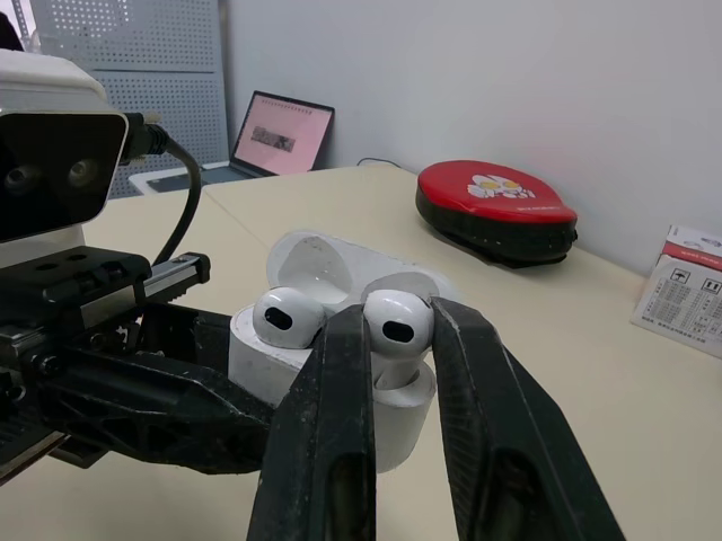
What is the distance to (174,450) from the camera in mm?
98

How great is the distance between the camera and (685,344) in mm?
433

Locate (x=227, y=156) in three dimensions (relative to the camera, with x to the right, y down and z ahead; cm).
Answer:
(-40.9, -34.8, 132.5)

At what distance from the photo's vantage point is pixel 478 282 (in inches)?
19.74

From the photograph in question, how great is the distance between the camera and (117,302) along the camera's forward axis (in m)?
0.13

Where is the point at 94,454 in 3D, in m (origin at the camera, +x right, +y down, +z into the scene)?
(-0.075, 0.051, 0.121)

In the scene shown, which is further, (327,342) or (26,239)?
(26,239)

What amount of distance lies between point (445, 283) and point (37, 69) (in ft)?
0.38

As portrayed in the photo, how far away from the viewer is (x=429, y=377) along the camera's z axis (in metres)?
0.11

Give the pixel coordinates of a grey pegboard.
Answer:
(125, 51)

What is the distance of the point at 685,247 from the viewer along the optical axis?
43.7cm

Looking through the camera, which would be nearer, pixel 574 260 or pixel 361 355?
pixel 361 355

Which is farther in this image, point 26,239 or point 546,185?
point 546,185

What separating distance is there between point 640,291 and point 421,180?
1.002 feet

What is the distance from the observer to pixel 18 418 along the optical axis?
0.11 metres

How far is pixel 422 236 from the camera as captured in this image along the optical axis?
1.955ft

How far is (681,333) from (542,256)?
0.519ft
